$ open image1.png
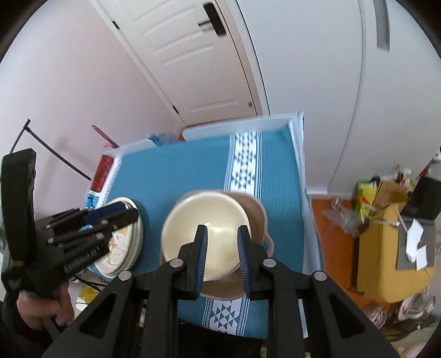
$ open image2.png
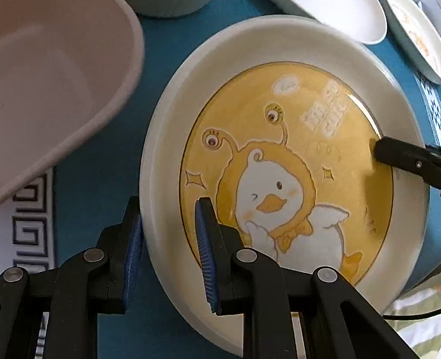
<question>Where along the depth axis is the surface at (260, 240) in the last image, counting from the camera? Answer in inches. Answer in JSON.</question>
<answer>{"result_in": 5.6}</answer>
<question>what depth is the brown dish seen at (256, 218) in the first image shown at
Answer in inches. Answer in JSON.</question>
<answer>{"result_in": 8.3}</answer>
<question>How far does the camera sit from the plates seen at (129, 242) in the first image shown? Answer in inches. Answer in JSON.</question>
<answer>{"result_in": 11.7}</answer>
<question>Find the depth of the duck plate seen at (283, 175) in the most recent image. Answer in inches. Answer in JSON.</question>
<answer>{"result_in": 5.9}</answer>
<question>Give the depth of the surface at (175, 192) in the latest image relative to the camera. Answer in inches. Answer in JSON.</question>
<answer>{"result_in": 4.8}</answer>
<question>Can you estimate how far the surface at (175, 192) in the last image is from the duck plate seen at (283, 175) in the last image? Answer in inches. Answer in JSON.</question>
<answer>{"result_in": 2.5}</answer>
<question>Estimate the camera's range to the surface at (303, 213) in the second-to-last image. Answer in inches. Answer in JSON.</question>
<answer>{"result_in": 9.2}</answer>
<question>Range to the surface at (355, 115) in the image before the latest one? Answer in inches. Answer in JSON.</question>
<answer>{"result_in": 14.7}</answer>
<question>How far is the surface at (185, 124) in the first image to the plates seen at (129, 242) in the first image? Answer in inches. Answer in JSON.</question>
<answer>{"result_in": 65.8}</answer>
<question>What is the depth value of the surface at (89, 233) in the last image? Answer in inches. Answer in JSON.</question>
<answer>{"result_in": 5.1}</answer>
